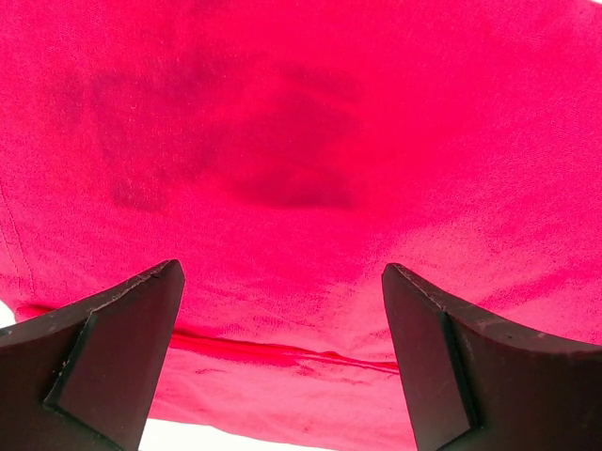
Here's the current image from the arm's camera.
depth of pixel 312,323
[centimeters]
I'd say 21.0 cm.
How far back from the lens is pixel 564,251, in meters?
I'd estimate 0.168 m.
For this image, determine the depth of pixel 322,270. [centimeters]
About 18.4 cm from the camera.
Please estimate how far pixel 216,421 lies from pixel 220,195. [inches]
~8.3 in
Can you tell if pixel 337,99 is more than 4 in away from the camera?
yes
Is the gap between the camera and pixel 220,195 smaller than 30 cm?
yes
